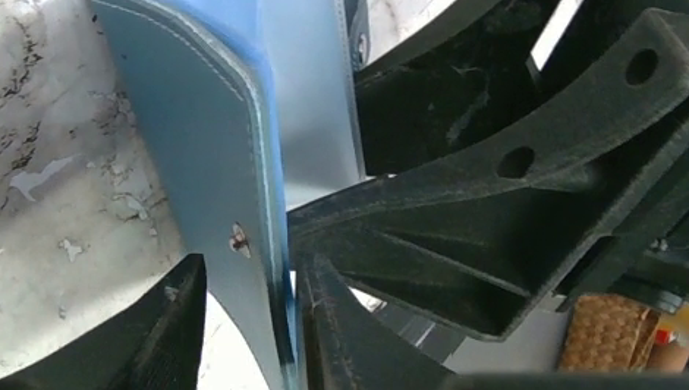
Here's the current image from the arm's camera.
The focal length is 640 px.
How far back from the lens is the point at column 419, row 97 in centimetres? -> 20.7 cm.
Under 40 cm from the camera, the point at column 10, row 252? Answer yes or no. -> Yes.
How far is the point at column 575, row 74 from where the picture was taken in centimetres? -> 18.2 cm.
